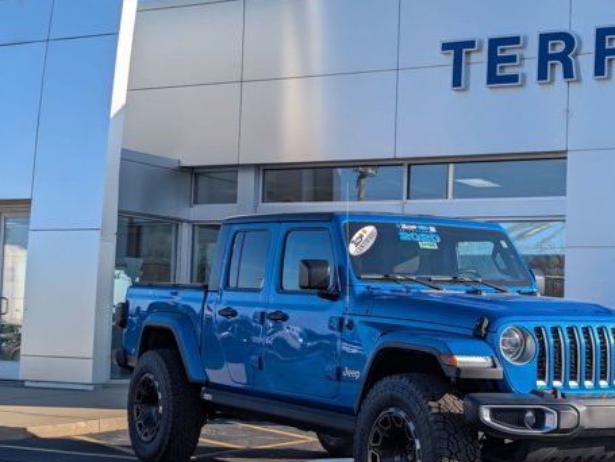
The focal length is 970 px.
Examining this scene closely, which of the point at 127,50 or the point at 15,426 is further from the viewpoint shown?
the point at 127,50

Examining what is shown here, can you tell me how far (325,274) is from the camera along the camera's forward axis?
21.9 feet

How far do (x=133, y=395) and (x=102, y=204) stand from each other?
6221mm

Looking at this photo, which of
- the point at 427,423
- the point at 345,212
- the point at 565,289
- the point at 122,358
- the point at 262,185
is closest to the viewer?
the point at 427,423

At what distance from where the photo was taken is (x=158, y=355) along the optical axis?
28.4 feet

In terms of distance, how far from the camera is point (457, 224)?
7661 millimetres

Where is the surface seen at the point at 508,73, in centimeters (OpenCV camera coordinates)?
(308, -241, 1467)

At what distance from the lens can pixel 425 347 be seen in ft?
19.1

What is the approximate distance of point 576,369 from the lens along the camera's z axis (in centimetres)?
581

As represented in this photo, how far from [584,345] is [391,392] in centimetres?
122

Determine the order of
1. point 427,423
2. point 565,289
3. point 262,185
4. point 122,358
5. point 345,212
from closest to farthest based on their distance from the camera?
1. point 427,423
2. point 345,212
3. point 122,358
4. point 565,289
5. point 262,185

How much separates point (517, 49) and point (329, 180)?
387cm

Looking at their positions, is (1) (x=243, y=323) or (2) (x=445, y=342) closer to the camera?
(2) (x=445, y=342)

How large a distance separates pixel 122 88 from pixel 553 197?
676cm

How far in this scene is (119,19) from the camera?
14.9 metres

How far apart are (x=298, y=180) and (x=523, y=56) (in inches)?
176

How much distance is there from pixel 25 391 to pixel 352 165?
629 centimetres

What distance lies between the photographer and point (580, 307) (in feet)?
20.3

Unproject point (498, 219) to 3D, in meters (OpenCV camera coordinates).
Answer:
(2.94, -0.18, 14.79)

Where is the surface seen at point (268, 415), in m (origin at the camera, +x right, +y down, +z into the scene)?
(-0.30, 1.41, 7.40)

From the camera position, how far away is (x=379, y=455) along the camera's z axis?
6.06m

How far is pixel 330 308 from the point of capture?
688 centimetres

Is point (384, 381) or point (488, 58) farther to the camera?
point (488, 58)
